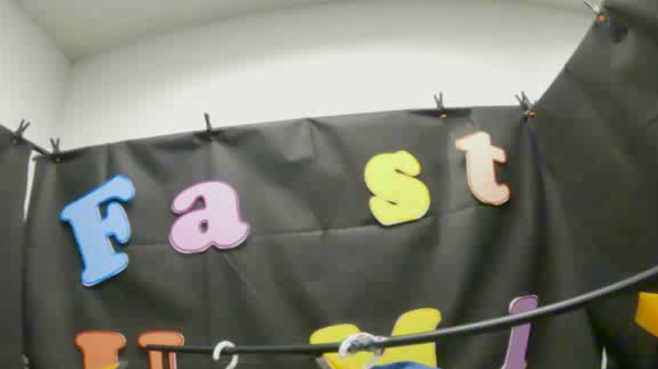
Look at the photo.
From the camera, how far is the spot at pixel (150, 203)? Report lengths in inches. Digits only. 34.9
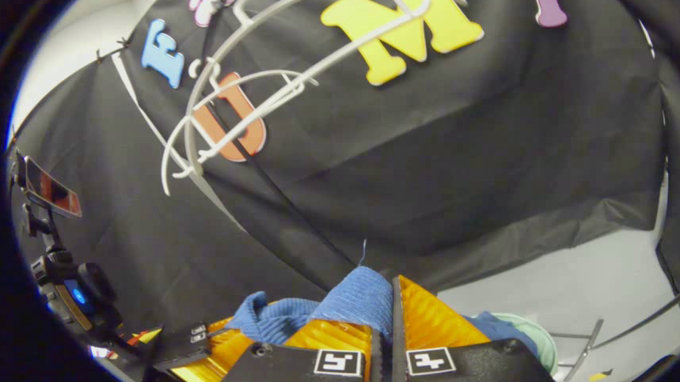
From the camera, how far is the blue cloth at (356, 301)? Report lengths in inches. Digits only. 4.2
